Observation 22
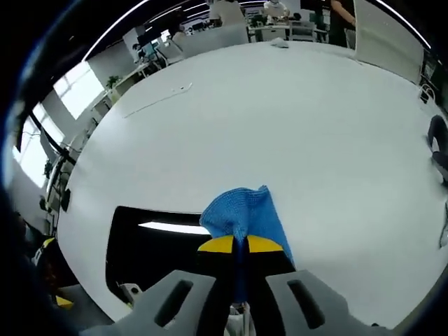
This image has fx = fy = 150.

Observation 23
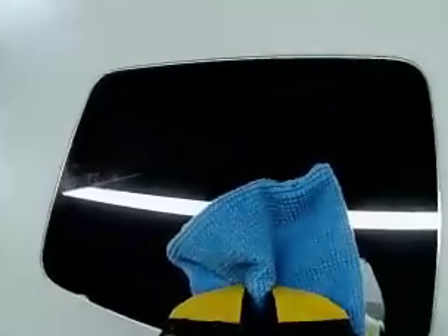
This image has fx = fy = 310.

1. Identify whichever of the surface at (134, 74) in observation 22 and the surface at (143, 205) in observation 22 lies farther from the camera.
The surface at (134, 74) in observation 22
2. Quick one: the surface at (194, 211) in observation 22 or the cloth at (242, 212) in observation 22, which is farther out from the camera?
The surface at (194, 211) in observation 22
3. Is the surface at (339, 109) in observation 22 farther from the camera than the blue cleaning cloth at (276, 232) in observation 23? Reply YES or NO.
YES
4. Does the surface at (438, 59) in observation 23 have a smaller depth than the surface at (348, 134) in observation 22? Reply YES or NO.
YES
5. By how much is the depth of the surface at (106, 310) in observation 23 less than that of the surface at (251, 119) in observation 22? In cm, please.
7.7cm
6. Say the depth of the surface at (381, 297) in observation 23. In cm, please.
11.5cm
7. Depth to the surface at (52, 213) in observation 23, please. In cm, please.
19.4cm
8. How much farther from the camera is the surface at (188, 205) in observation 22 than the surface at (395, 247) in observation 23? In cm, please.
5.4cm
